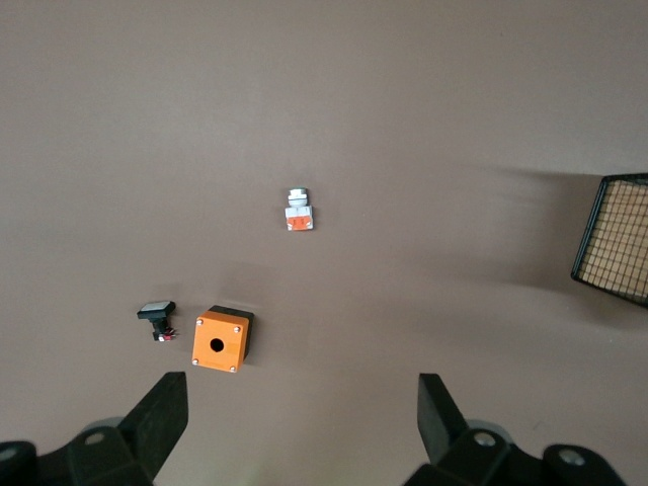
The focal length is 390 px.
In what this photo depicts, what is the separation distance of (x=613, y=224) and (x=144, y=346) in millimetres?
745

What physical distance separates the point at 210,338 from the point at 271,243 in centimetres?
17.2

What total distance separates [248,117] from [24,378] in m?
0.61

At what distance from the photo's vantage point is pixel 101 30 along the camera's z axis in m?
0.60

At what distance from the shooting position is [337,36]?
57.0 centimetres

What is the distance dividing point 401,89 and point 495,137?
154mm

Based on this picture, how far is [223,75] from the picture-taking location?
0.59 meters

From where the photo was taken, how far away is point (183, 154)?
2.015 ft

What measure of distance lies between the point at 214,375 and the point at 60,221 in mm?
363

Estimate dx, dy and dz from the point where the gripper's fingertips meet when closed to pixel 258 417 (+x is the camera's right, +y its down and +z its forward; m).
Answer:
(-0.107, 0.229, 0.504)

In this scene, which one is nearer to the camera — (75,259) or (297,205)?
(297,205)

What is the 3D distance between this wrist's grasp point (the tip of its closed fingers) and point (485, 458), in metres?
0.08

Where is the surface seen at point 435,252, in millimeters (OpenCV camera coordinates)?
(167, 8, 602)

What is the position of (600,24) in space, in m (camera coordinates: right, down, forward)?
(0.378, -0.308, 0.539)

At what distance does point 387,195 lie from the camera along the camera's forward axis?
0.60 m

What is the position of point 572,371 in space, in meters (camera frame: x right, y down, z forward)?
(0.384, 0.194, 0.608)

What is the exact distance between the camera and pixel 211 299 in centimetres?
64.5

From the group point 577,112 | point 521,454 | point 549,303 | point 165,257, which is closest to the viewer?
point 521,454

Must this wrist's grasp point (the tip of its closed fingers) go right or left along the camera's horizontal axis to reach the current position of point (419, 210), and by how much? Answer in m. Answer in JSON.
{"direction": "right", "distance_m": 0.150}

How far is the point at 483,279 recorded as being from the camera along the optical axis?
60.1 centimetres

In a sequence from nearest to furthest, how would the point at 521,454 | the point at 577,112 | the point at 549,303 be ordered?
the point at 521,454 < the point at 577,112 < the point at 549,303

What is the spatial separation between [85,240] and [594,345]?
833 mm

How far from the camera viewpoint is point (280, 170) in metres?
0.60

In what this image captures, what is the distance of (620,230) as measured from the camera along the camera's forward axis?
51.6 cm

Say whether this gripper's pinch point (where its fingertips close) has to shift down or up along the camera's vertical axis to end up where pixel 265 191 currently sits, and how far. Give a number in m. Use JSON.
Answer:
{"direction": "up", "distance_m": 0.149}

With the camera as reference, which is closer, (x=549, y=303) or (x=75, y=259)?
(x=549, y=303)

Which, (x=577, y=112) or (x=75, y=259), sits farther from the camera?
(x=75, y=259)
